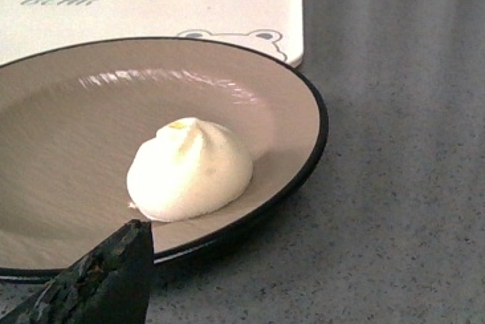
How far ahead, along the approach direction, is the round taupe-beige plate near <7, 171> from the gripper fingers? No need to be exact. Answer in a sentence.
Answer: Along where the gripper points, the separation between its tips and the round taupe-beige plate near <7, 171> is 15 cm.
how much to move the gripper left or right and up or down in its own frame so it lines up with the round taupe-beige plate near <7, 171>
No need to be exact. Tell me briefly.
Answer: Shift 17 cm left and 10 cm down.
